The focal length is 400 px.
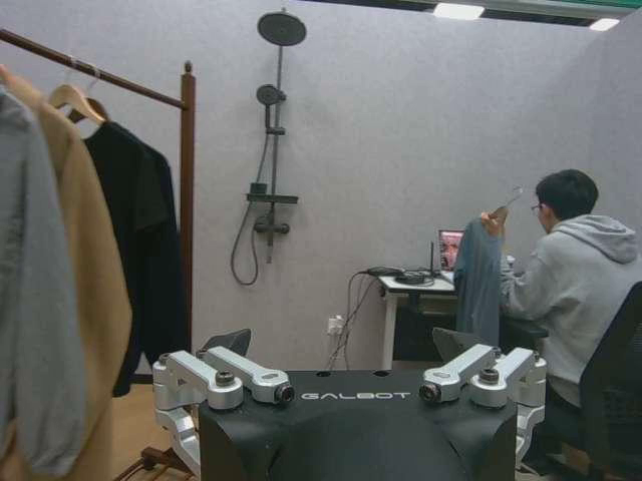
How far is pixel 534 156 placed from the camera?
7.618 ft

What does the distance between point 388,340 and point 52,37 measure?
242.7 cm

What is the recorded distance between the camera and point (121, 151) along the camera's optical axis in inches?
37.30

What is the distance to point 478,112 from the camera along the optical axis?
2.27m

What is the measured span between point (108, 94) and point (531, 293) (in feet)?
7.50

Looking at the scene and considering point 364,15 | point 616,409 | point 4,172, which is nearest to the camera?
point 4,172

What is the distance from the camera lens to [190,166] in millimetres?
1409

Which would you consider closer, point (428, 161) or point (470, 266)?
point (470, 266)

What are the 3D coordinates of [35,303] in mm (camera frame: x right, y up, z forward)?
(-483, -94, 659)

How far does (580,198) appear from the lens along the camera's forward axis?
1.43 m

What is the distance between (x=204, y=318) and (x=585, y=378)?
1.87 m

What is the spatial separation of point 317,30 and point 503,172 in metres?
1.34

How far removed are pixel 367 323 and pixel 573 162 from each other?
1.54 metres

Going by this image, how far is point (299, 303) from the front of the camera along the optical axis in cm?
233.5

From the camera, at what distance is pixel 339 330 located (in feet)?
7.69

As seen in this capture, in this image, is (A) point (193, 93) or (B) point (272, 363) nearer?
(A) point (193, 93)

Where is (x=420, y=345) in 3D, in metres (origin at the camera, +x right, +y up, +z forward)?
(0.526, -0.527, 2.117)

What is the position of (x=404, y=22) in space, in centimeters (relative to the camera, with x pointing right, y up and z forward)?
(46.0, 126.1, 219.7)

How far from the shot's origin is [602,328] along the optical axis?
1.27 metres

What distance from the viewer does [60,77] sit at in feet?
6.80

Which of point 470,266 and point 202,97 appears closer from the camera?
point 470,266

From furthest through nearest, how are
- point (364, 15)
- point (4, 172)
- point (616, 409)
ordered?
point (364, 15)
point (616, 409)
point (4, 172)

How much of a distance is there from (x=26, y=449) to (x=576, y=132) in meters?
2.79
